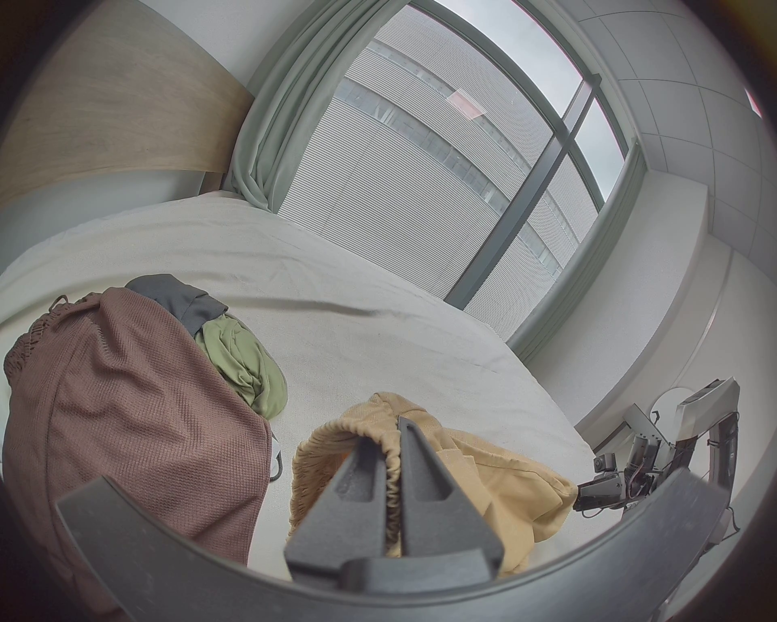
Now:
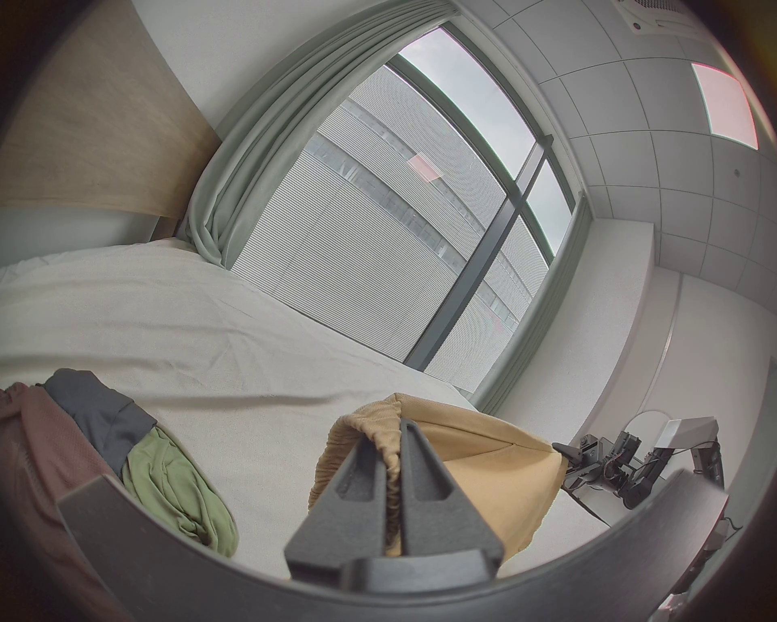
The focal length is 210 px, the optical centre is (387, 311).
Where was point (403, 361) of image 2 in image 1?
[444, 298]
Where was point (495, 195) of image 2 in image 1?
[542, 132]
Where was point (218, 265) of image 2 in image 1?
[266, 209]
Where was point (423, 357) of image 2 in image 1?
[463, 295]
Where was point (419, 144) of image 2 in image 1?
[457, 81]
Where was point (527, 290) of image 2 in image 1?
[574, 235]
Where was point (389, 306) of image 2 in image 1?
[430, 244]
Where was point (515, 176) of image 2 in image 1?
[562, 114]
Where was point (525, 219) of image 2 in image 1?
[573, 159]
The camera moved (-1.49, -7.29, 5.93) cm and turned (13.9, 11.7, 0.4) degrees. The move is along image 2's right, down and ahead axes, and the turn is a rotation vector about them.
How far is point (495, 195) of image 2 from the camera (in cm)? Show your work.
Match in image 1: (542, 132)
Lens distortion: too large to triangulate
Depth: about 146.4 cm
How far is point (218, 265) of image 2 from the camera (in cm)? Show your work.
Match in image 1: (266, 209)
Lens distortion: too large to triangulate
Depth: about 78.4 cm
